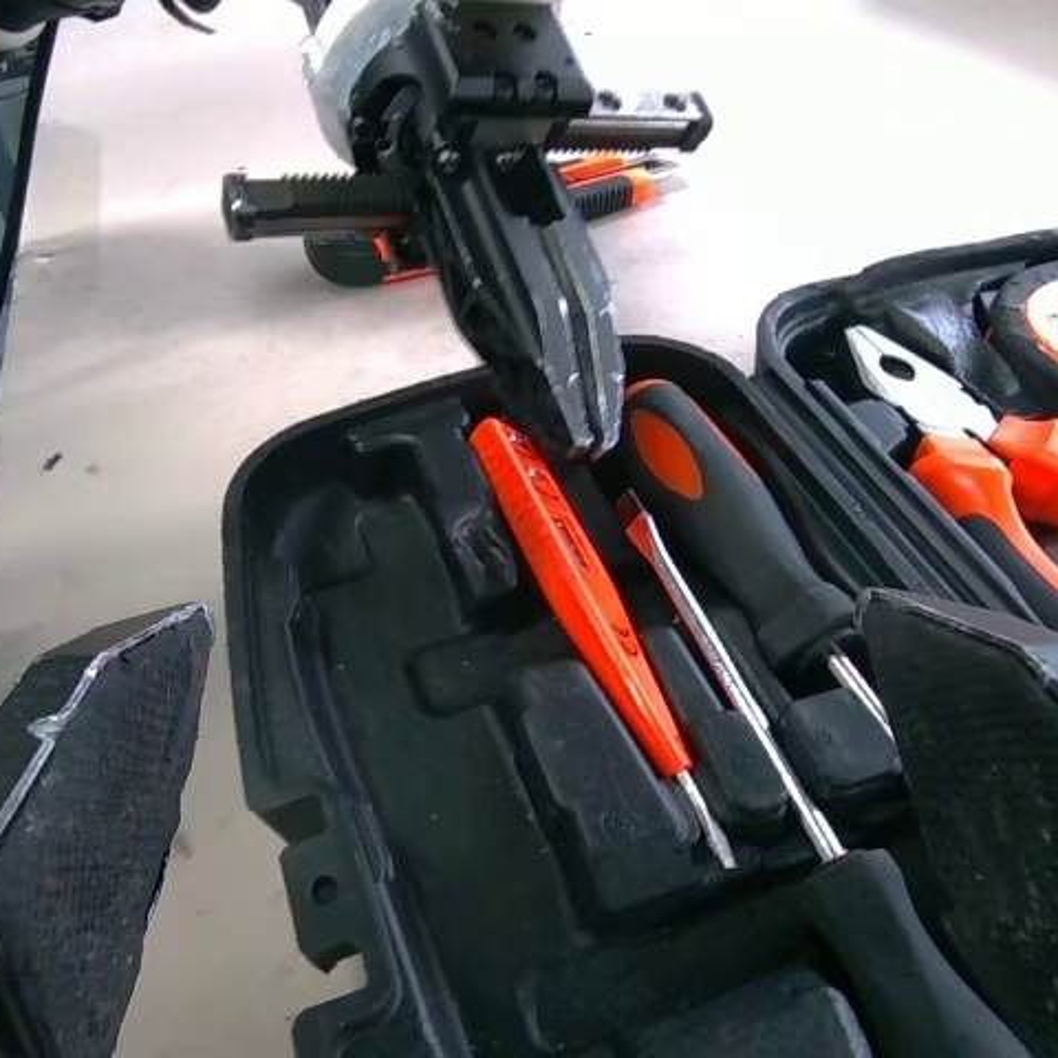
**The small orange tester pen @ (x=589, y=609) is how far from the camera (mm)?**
190 millimetres

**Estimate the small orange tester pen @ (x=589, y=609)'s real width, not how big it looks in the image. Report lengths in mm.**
13 millimetres

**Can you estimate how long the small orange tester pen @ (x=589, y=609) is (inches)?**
4.6 inches

